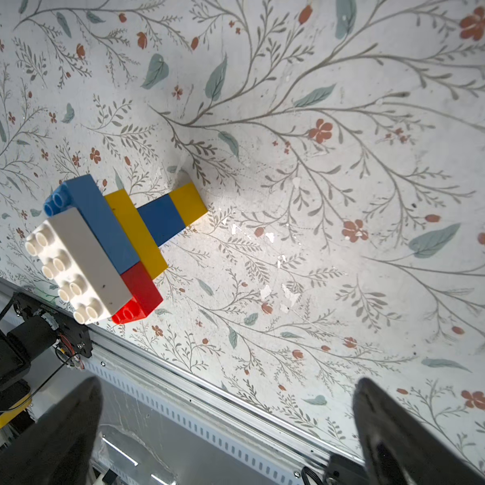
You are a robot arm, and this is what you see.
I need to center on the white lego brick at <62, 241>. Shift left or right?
Left, as far as I can tell.
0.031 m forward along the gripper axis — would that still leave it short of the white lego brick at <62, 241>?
yes
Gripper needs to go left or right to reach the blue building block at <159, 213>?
I'd say left.
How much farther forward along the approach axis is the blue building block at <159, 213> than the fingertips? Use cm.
About 14.1 cm, forward only.
